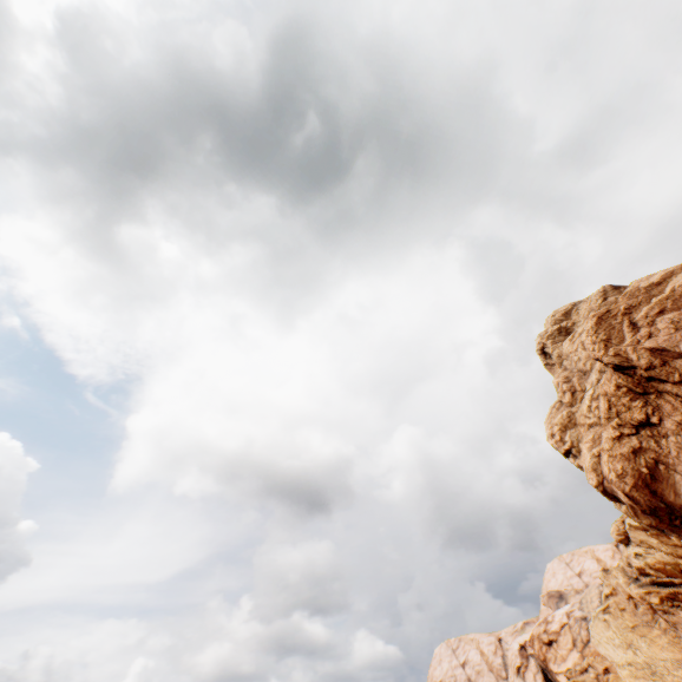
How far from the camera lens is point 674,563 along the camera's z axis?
44572mm

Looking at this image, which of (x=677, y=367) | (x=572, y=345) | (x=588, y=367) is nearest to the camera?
(x=677, y=367)

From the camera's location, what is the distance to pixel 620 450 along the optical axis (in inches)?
718

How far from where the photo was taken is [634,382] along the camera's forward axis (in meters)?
18.0

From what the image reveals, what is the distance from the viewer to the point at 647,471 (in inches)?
679

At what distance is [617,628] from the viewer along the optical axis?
55.6m

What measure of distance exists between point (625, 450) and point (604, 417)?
1839 mm

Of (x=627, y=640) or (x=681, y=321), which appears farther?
(x=627, y=640)

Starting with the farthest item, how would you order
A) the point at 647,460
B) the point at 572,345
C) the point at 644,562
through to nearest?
1. the point at 644,562
2. the point at 572,345
3. the point at 647,460

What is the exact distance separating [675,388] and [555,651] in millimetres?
86316

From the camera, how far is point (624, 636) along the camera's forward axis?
179 feet

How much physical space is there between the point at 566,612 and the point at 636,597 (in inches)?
1266

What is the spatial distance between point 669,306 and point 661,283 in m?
1.63

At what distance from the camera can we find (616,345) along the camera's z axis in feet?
60.7

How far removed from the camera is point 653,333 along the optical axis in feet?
56.7

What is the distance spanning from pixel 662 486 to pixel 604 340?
717 centimetres

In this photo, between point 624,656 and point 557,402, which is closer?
point 557,402

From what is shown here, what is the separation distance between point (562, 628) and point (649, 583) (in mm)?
36604

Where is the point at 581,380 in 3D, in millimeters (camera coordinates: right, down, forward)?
(15646, 2516, 23482)

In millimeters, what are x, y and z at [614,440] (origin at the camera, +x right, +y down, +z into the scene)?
(14034, 5025, 18523)

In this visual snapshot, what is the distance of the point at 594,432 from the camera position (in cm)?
2060

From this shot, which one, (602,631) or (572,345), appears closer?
(572,345)

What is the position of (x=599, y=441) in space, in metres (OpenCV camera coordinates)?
(14.35, 5.48, 19.98)
